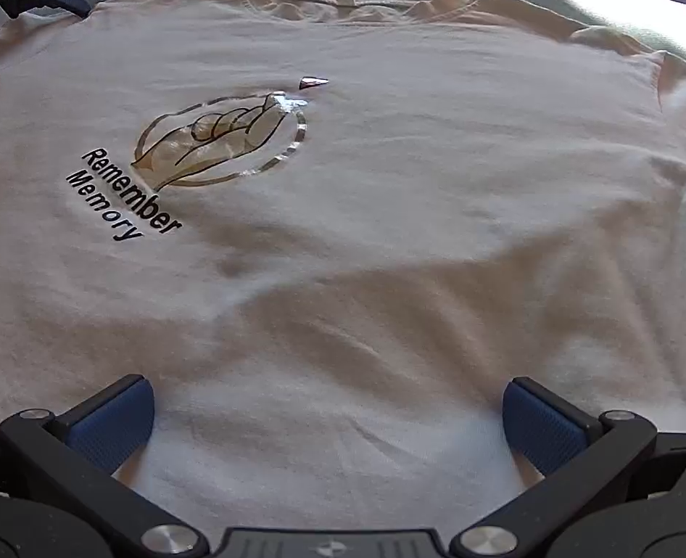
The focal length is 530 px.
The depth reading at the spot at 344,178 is 20.7 centimetres.
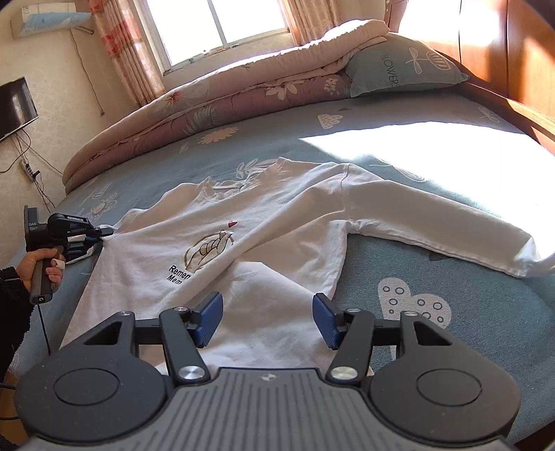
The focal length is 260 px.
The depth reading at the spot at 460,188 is 29.4 centimetres.
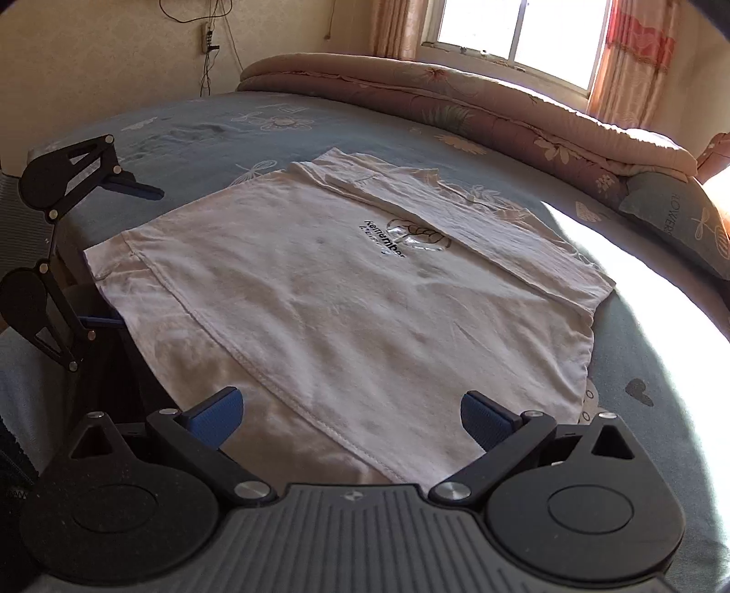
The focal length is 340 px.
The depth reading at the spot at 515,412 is 21.9 centimetres.
